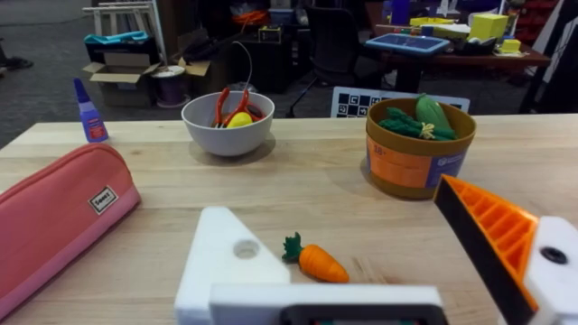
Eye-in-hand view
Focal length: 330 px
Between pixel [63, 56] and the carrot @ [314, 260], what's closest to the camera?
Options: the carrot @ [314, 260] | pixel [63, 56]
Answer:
the carrot @ [314, 260]
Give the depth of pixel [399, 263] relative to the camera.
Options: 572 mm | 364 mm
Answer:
364 mm
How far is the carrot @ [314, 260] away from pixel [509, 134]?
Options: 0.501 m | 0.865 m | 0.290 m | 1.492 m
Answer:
0.501 m
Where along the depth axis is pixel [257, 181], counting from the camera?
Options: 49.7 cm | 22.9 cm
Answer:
49.7 cm
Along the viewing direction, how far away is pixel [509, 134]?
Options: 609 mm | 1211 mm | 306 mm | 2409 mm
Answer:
609 mm
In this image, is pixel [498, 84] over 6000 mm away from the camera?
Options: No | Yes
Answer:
No
